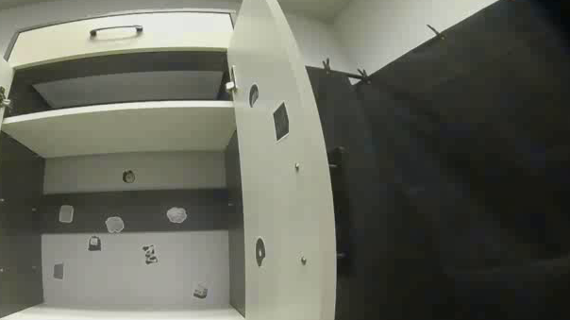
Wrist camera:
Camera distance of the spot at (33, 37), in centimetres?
About 48.3 centimetres from the camera.

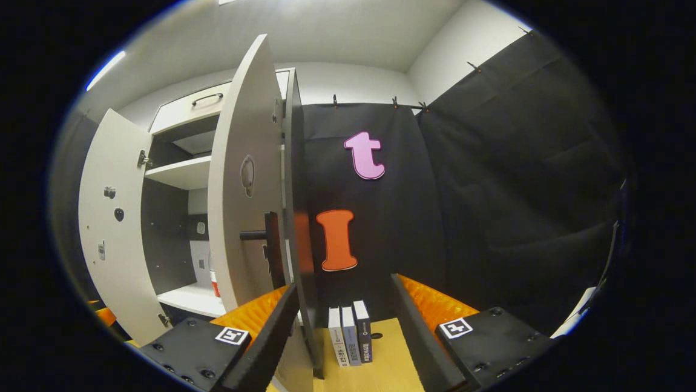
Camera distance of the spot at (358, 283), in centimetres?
About 74.8 centimetres from the camera.

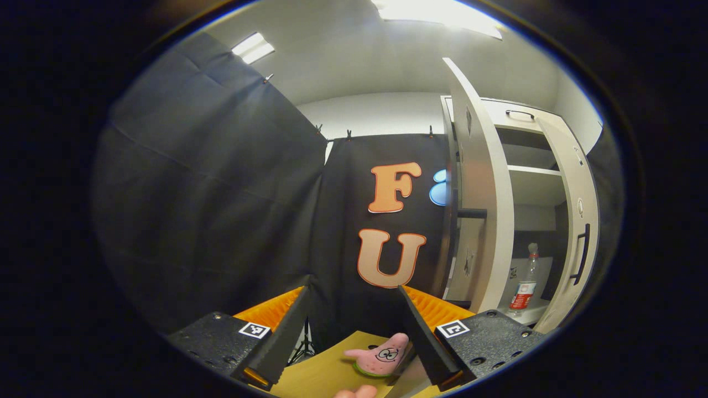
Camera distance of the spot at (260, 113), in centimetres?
About 56.0 centimetres from the camera.

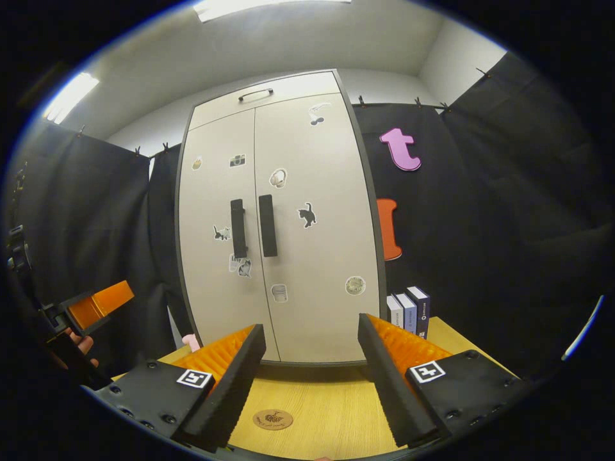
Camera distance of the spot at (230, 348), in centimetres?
About 10.3 centimetres from the camera.

